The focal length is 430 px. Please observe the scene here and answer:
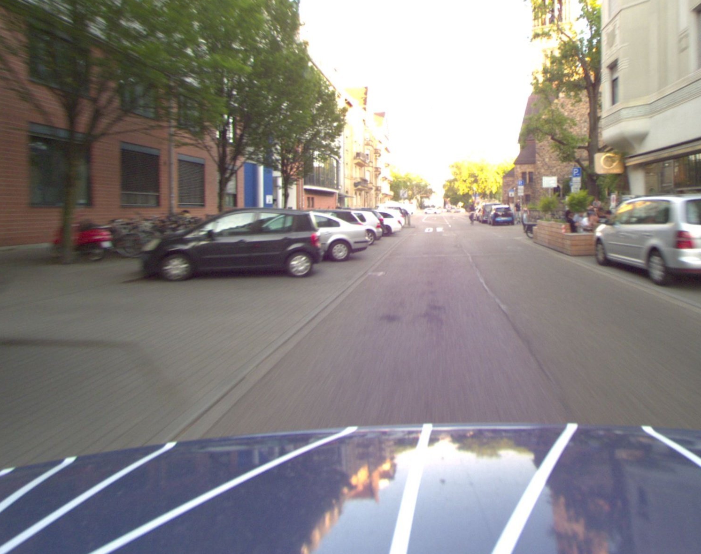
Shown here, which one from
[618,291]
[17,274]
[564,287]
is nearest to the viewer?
[618,291]

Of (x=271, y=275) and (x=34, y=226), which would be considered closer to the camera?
(x=271, y=275)

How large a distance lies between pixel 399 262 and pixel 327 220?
8.39 ft

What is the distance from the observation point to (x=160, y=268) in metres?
9.72

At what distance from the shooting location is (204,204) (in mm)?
23672

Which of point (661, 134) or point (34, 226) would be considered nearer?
point (661, 134)

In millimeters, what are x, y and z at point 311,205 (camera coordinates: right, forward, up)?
(-3359, 41563, 6960)

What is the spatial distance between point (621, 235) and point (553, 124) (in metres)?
26.1

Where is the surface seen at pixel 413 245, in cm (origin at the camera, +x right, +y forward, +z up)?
(290, 1859, 141)

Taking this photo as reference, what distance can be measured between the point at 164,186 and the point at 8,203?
6899 mm

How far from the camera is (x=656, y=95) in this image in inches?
499

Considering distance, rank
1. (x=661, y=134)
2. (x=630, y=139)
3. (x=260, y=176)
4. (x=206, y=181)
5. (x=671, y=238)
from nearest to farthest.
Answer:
(x=671, y=238) < (x=661, y=134) < (x=630, y=139) < (x=206, y=181) < (x=260, y=176)

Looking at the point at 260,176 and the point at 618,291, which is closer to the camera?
the point at 618,291

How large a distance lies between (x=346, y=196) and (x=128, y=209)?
38.2 m

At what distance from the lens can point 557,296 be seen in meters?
7.32

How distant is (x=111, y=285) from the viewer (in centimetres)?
981

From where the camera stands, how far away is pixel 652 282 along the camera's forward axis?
22.5ft

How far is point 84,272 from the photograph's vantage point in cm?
1131

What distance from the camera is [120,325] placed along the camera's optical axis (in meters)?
6.97

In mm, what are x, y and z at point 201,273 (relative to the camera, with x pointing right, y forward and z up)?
(-2972, 9758, 161)

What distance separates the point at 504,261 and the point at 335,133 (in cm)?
1464

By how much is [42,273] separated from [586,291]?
37.9 feet

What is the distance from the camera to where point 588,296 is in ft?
23.3
